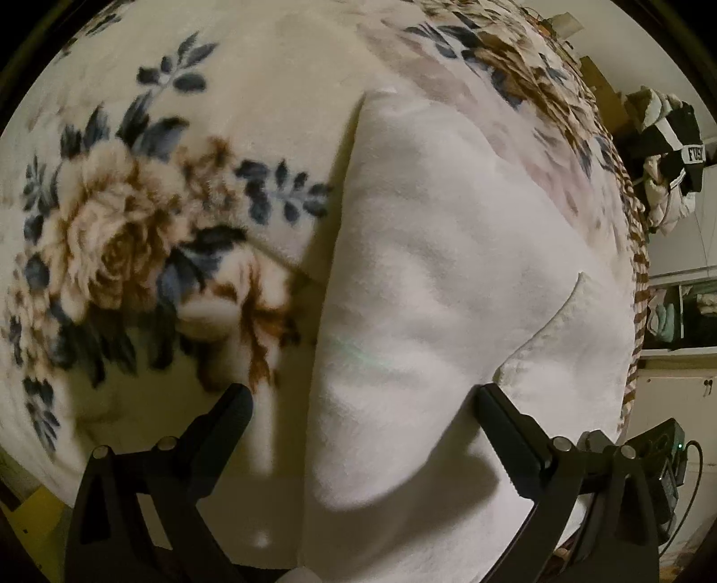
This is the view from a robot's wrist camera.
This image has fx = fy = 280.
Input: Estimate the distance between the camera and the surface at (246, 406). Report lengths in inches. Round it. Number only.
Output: 4
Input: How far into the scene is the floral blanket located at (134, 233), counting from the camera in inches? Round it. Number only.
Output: 3
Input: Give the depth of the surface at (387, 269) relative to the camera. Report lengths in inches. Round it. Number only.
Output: 4
